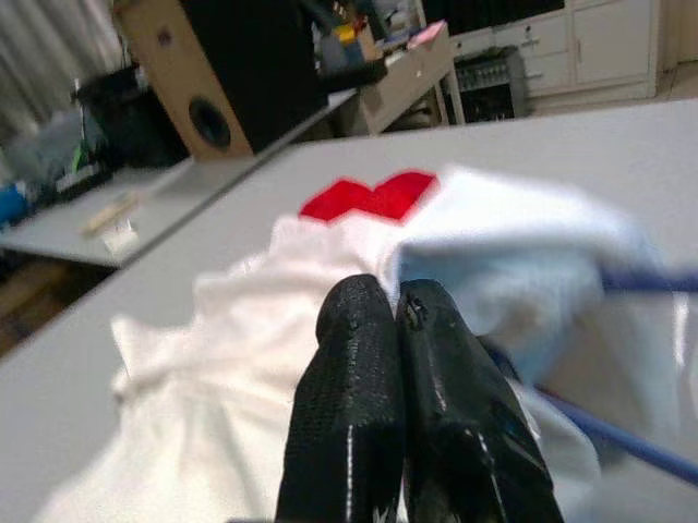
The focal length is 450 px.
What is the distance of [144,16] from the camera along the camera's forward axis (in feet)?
2.600

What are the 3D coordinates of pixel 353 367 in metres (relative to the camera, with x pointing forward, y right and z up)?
(0.063, 0.000, -0.015)

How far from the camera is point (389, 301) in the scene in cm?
8.6

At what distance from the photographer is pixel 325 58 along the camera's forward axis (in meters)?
1.113

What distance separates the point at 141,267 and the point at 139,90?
1.742 ft

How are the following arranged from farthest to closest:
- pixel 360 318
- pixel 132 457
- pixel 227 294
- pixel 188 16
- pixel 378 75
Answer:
pixel 378 75, pixel 188 16, pixel 227 294, pixel 132 457, pixel 360 318

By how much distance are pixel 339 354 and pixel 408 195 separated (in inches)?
16.93

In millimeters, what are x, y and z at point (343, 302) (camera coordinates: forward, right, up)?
(80, -2, -7)

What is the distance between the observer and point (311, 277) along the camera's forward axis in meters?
0.328

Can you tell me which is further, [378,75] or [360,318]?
[378,75]

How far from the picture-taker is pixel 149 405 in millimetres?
302

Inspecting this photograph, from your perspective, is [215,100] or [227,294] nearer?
[227,294]

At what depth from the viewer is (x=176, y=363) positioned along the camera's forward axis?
1.041 ft

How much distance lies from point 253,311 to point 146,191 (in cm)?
71.9

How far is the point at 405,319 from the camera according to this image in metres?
0.077

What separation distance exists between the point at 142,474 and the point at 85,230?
72.1 cm

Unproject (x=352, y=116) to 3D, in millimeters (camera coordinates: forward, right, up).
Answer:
(1101, 1, 368)

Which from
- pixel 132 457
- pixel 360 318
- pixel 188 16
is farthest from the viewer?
pixel 188 16

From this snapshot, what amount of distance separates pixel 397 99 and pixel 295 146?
0.439 metres

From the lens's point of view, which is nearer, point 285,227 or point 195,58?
point 285,227

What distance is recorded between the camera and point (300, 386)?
68 millimetres

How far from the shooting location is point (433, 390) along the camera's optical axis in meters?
0.061

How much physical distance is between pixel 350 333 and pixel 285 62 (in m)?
0.931
